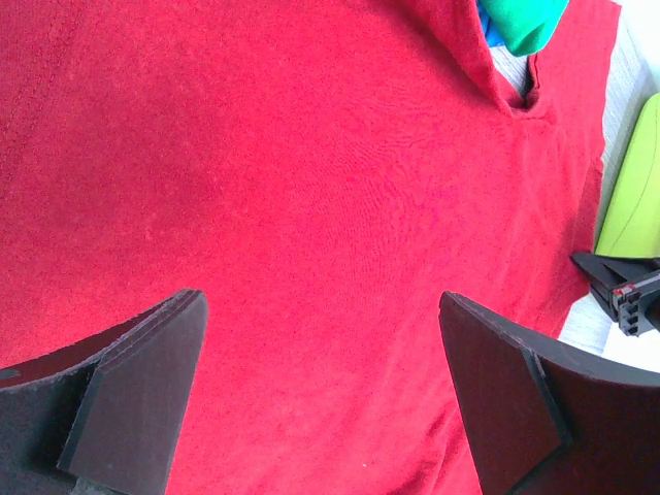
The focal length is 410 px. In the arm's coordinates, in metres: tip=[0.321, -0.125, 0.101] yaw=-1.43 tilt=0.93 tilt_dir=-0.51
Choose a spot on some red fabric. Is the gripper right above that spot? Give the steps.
Red fabric: at (328, 164)
Going straight down, the gripper lands at: (221, 261)
Gap right in the image ≈ 0.070 m
Gap up in the image ≈ 0.052 m
Image right, in the arm's axes = (cos(yaw), sin(yaw)) = (cos(-1.43), sin(-1.43)) = (0.140, -0.990)
Image up, in the arm's axes = (-sin(yaw), cos(yaw)) = (0.990, 0.140)
Move = gap right × image right + gap up × image up = 0.070 × (0.140, -0.990) + 0.052 × (0.990, 0.140) = (0.061, -0.062) m
New position = tip + move = (0.321, -0.125) + (0.061, -0.062) = (0.382, -0.187) m
Length of the move = √(0.061² + (-0.062)²) = 0.087 m
Lined up (within 0.02 m)? 0.087 ≥ 0.02, so no
